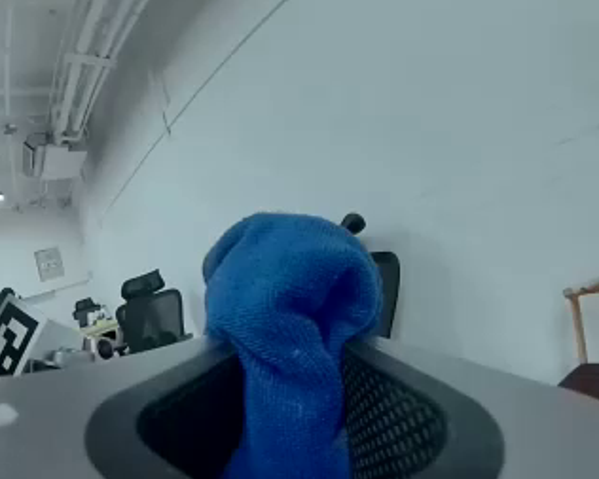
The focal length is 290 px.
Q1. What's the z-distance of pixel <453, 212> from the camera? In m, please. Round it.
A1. 0.93 meters

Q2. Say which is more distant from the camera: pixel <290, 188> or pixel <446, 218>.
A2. pixel <290, 188>

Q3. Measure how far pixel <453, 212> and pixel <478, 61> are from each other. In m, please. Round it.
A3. 0.52 meters

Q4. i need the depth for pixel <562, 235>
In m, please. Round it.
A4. 0.72 meters

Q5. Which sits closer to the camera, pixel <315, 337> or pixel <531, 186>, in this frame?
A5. pixel <315, 337>

